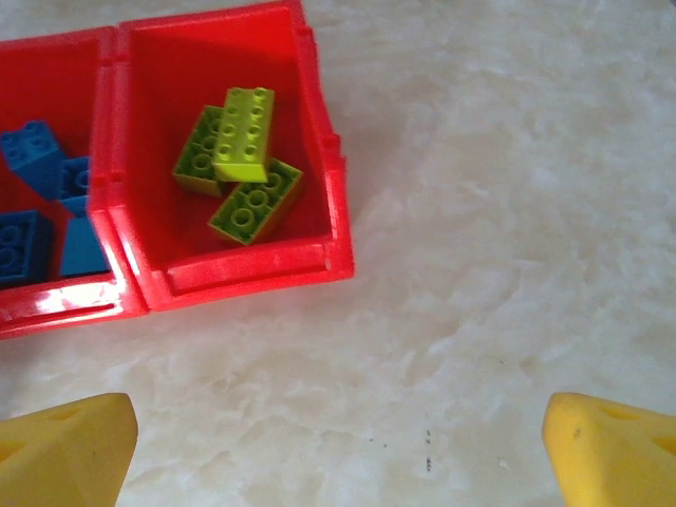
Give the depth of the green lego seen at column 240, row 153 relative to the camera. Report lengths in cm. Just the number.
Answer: 25.8
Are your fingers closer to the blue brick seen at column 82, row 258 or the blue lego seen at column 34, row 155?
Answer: blue brick
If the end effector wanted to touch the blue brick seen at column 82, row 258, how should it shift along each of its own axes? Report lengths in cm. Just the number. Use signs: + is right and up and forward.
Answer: [-15.1, -3.4, 15.1]
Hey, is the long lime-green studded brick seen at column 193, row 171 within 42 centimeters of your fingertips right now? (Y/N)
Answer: Y
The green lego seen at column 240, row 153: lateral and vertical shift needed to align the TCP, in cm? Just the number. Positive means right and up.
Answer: [-6.1, 1.9]
